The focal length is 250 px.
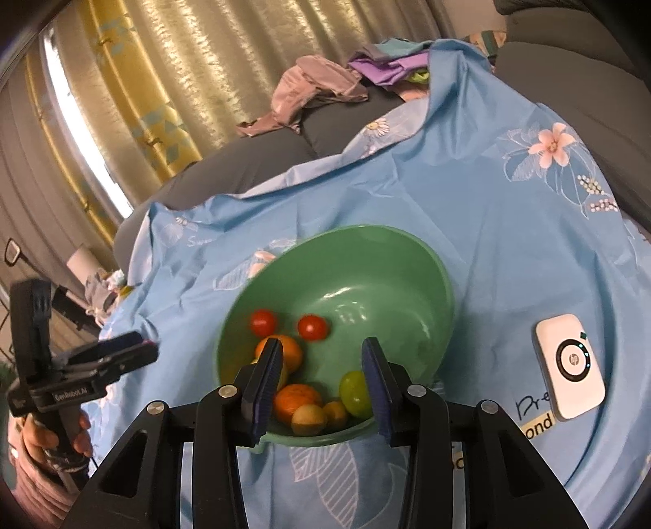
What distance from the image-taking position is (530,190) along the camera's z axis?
0.981 feet

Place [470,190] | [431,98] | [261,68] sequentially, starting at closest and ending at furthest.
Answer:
[470,190], [431,98], [261,68]

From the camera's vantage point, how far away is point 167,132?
2.622ft

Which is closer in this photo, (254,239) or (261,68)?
(254,239)

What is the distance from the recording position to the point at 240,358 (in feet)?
0.741

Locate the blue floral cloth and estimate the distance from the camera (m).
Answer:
[468, 195], 0.350 m

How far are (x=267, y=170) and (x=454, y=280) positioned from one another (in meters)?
0.524

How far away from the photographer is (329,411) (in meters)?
0.177

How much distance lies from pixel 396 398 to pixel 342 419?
122 mm

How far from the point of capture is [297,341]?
267 mm

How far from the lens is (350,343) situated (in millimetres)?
243

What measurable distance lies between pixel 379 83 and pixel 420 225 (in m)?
0.398

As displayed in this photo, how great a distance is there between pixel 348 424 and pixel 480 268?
21.5cm

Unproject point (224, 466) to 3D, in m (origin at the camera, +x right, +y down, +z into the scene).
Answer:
(-0.024, 0.046, 0.044)

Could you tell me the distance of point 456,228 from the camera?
30.4cm

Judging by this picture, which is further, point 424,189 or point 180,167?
point 180,167

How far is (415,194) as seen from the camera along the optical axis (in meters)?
0.401

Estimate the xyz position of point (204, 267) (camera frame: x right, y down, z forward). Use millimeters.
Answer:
(-262, -24, 505)
